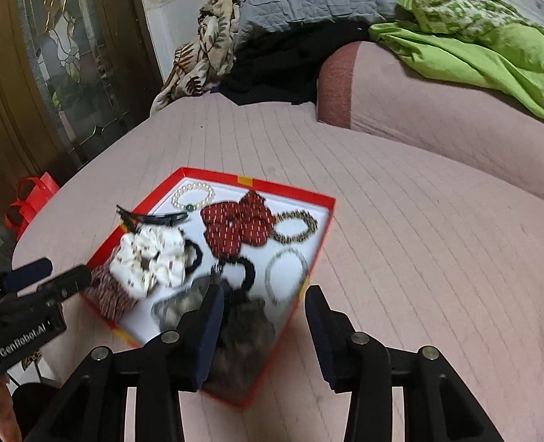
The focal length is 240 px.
Along the camera's depth axis, how much farther is pixel (256, 28) than pixel (149, 326)? No need to be exact. -> 33 cm more distance.
Work out how much farther pixel (220, 94) lies from the camera than pixel (246, 114) does. No need to be exact. -> Just about 12 cm.
Report the depth difference of pixel (292, 76) with respect to pixel (223, 358). No need to be exact. -> Around 42 cm deeper.
Measure the straight-line distance from pixel (149, 326) to pixel (223, 358). No need to be exact. -> Around 12 cm.
